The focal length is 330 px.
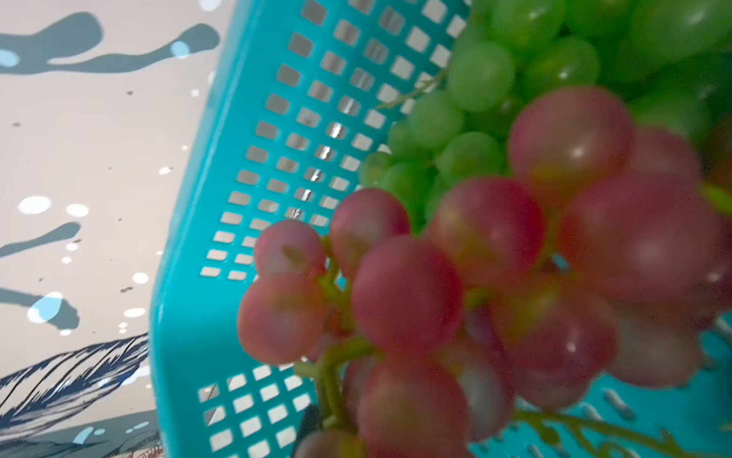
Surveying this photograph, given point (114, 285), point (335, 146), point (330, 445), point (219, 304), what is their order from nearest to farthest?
1. point (330, 445)
2. point (335, 146)
3. point (219, 304)
4. point (114, 285)

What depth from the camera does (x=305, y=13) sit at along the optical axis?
0.383 feet

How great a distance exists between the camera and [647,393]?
0.121 meters

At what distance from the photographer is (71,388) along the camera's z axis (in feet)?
0.895

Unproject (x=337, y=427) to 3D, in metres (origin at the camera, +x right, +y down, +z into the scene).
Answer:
(-0.007, 0.040, 0.073)

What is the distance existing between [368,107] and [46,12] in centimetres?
14.9

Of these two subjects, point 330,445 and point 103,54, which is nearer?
point 330,445

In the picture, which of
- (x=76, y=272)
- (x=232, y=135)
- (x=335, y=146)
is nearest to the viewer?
(x=232, y=135)

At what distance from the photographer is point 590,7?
3.81 inches

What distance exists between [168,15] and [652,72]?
0.645 feet

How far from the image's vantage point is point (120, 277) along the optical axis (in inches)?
9.26

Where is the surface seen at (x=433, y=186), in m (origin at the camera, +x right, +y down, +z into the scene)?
(0.023, -0.014, 0.125)

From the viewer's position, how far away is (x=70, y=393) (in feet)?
0.902

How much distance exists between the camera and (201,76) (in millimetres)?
186

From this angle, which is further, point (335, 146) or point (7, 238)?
point (7, 238)

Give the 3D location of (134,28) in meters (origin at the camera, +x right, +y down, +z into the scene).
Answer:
(-0.116, -0.094, 0.155)

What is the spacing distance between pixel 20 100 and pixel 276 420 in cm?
19.2

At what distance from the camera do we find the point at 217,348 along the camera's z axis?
16.6cm

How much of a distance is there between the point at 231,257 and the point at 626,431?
164 mm

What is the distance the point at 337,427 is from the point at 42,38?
0.651ft

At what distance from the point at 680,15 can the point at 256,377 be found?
0.189 metres

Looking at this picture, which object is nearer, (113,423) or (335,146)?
(335,146)

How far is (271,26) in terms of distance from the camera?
0.112m
